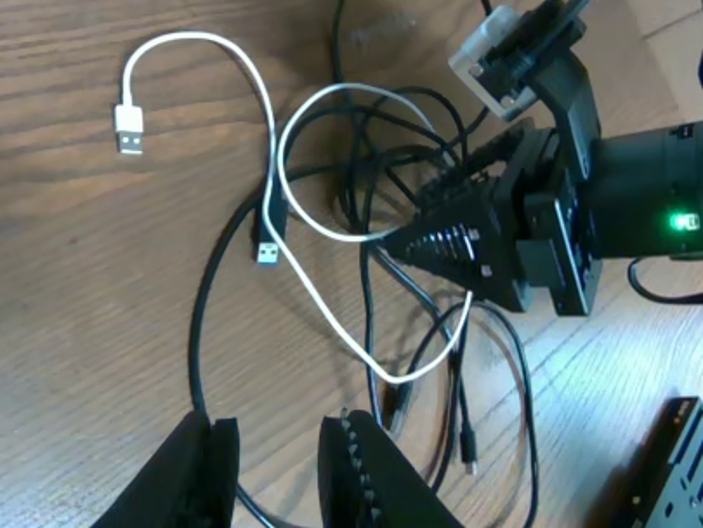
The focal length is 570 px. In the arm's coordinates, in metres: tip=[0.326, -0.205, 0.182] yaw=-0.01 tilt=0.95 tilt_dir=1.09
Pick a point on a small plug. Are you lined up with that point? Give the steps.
Small plug: at (132, 127)
Going straight down, the gripper lands at: (44, 445)
Error right in the image ≈ 0.019 m
Error up in the image ≈ 0.162 m
Image right, in the arm's axes = (cos(yaw), sin(yaw)) = (cos(-0.01), sin(-0.01)) = (1.000, -0.010)
Image up, in the arm's axes = (-sin(yaw), cos(yaw)) = (0.010, 1.000)
Move = error right · image right + error up · image up = 0.019 · (1.000, -0.010) + 0.162 · (0.010, 1.000) = (0.021, 0.162) m
New position = tip + move = (0.326, -0.205) + (0.021, 0.162) = (0.347, -0.043) m
Distance to move = √(0.021² + 0.162²) = 0.163 m
Lined up (within 0.02 m)? 0.163 ≥ 0.02, so no
